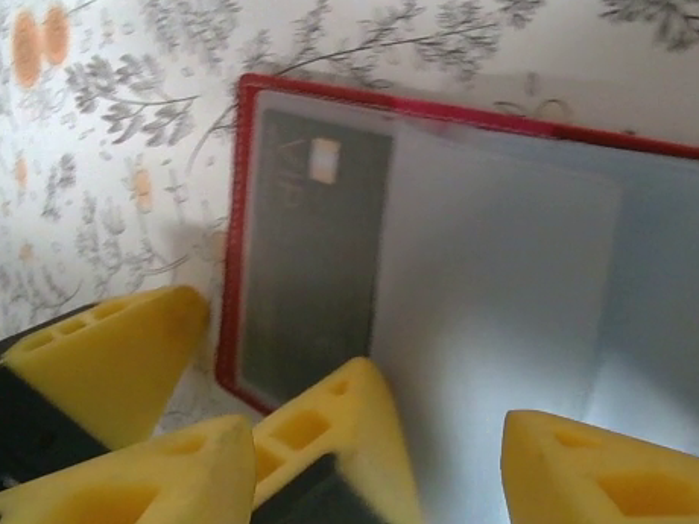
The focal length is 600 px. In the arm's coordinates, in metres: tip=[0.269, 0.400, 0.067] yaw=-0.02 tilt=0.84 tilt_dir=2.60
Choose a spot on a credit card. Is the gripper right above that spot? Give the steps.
Credit card: at (307, 260)
Going straight down, the gripper lands at: (511, 376)
Offset right in the image: about -0.065 m
Offset up in the image: about 0.019 m
Image right, in the arm's axes = (cos(yaw), sin(yaw)) = (cos(-0.02), sin(-0.02)) = (1.000, -0.020)
Image up, in the arm's axes = (-sin(yaw), cos(yaw)) = (0.020, 1.000)
Move = offset right * image right + offset up * image up = -0.065 * (1.000, -0.020) + 0.019 * (0.020, 1.000) = (-0.065, 0.020) m
Target = tip + move = (0.269, 0.400) + (-0.065, 0.020) = (0.204, 0.420) m
Length of the move = sqrt((-0.065)^2 + 0.020^2) = 0.068 m
Lined up (within 0.02 m)? 0.068 >= 0.02, so no
